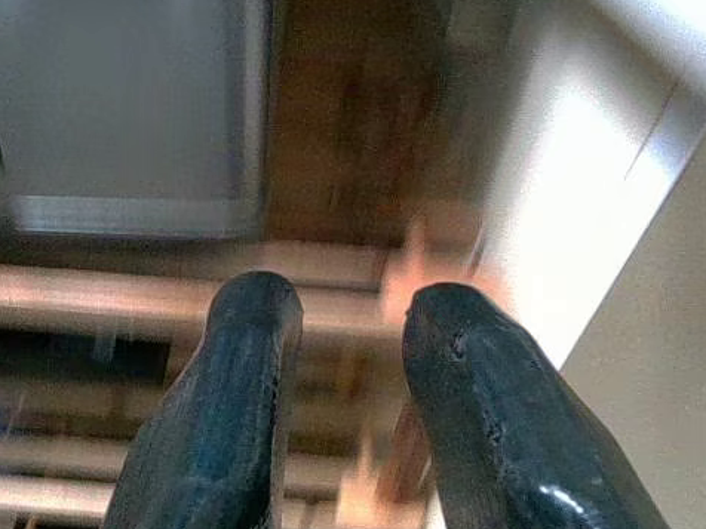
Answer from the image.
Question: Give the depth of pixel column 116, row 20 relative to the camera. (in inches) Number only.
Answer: 7.7

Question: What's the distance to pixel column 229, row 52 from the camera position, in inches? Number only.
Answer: 8.3

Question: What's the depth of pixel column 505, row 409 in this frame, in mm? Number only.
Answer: 66

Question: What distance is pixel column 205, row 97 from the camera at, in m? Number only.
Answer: 0.219

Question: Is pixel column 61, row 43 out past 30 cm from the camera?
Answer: No

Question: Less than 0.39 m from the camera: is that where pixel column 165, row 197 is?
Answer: Yes

